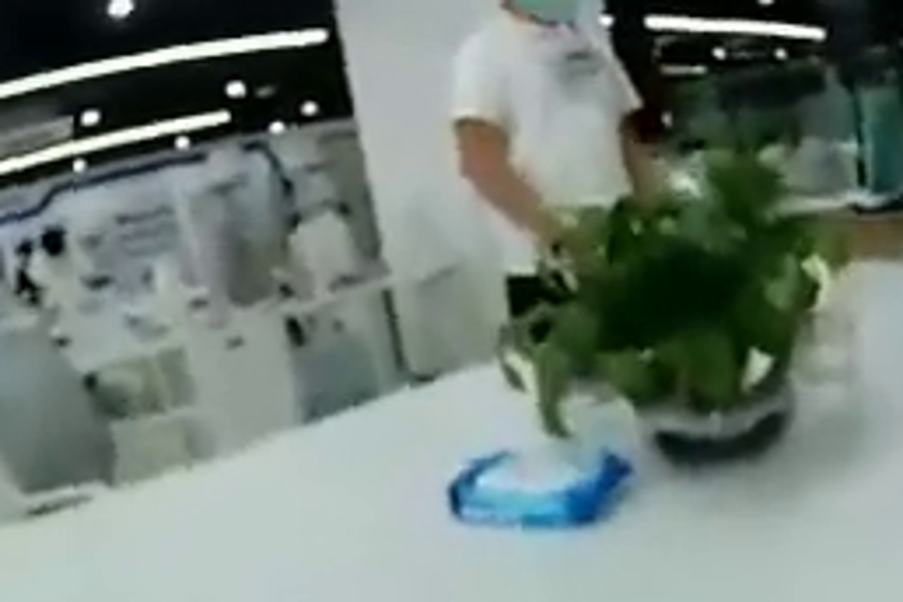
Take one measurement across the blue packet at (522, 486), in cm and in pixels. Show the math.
True size ≈ 18.0 cm
Edges: (449, 486), (624, 486)
Apparent size = 624 - 449 = 175 px
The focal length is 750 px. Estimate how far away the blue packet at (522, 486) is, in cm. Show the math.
Distance from the camera = focal length × true size / apparent size = 750 × 18.0 / 175 = 77.1 cm
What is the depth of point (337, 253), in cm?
355.4
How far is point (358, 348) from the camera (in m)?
4.21
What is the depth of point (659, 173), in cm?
190.0
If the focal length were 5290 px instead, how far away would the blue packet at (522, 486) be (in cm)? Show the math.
Distance from the camera = focal length × true size / apparent size = 5290 × 18.0 / 175 = 544.1 cm
